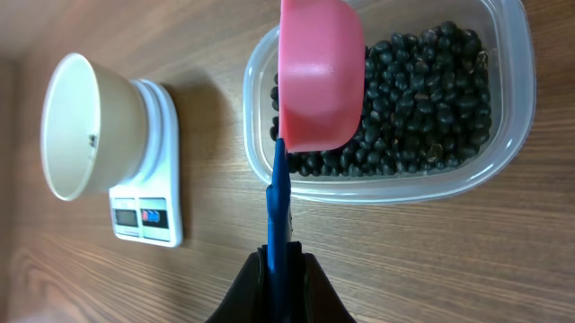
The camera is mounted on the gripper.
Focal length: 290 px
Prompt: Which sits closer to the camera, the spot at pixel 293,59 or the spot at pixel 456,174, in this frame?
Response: spot at pixel 293,59

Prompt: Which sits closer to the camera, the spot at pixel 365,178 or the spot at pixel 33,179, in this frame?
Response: spot at pixel 365,178

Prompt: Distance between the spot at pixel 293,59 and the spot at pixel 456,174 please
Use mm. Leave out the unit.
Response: 94

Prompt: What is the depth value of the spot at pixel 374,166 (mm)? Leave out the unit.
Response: 190

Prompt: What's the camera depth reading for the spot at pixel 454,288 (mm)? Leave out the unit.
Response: 194

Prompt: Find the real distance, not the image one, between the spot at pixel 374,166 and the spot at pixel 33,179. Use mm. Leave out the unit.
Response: 880

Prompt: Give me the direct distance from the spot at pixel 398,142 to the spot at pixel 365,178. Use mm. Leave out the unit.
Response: 32

